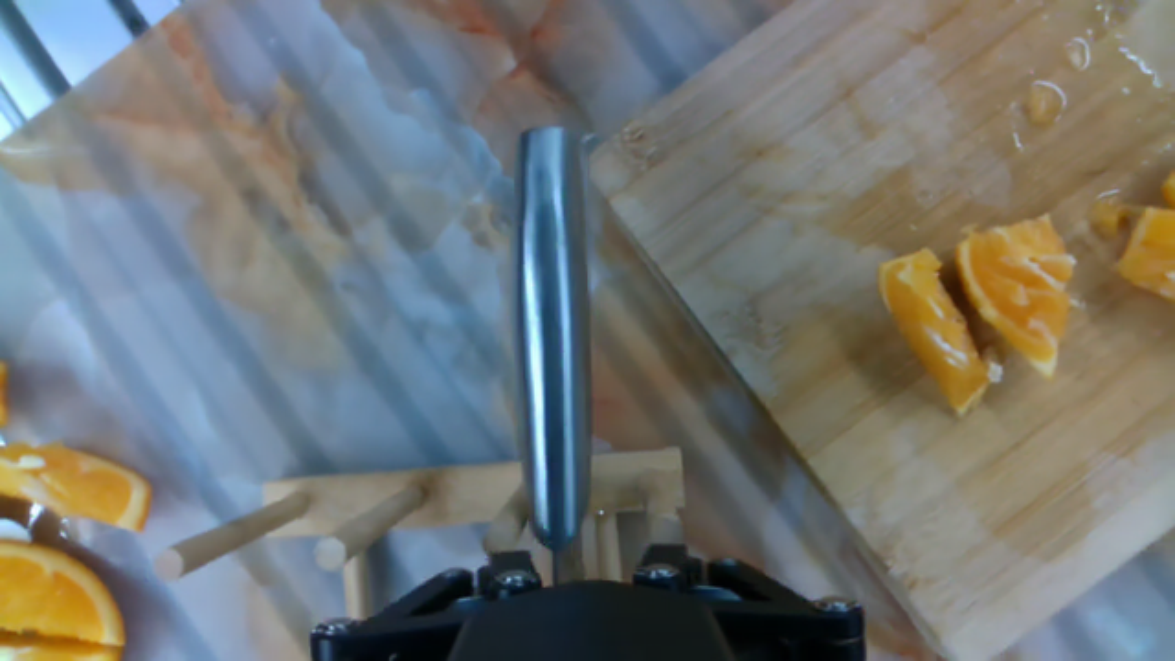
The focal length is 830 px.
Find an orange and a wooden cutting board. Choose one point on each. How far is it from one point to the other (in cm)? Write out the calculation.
Orange: at (931, 324), depth ≈ 28.1 cm
Wooden cutting board: at (850, 144), depth ≈ 30.3 cm
Difference in the image plane ≈ 6.9 cm
Depth difference = 30.3 - 28.1 = 2.2 cm
Straight-line distance = √(difference in the image plane² + depth difference²) = √(6.9² + 2.2²) = 7.2 cm
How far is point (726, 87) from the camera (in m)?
0.304
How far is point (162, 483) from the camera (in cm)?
31.7
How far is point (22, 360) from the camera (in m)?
0.319
